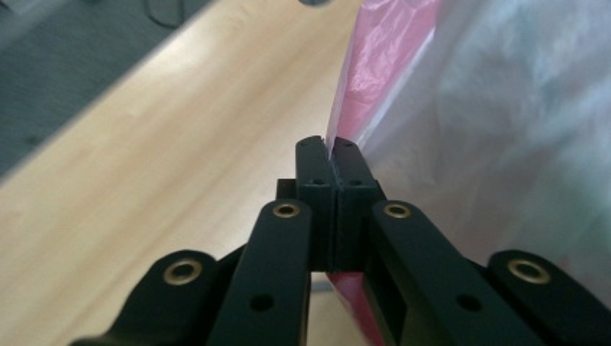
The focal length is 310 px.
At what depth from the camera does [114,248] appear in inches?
11.60

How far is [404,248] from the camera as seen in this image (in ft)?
0.21

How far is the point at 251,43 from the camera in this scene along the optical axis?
14.24 inches

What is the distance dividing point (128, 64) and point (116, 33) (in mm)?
160

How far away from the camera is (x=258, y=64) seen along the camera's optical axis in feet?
1.16

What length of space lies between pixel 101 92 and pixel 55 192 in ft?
3.13

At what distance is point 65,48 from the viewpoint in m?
1.16

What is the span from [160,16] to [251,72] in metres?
1.09

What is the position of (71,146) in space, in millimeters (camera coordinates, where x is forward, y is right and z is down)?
(330, -249, -28)

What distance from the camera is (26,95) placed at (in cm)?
110.3

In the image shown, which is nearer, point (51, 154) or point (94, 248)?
point (94, 248)

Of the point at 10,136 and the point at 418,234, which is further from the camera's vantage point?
the point at 10,136

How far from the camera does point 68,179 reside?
12.54 inches

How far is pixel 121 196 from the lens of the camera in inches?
12.22

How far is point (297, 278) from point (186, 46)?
0.38 m

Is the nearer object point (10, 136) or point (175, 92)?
point (175, 92)

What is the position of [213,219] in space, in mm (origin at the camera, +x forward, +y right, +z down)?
(299, -88, 45)
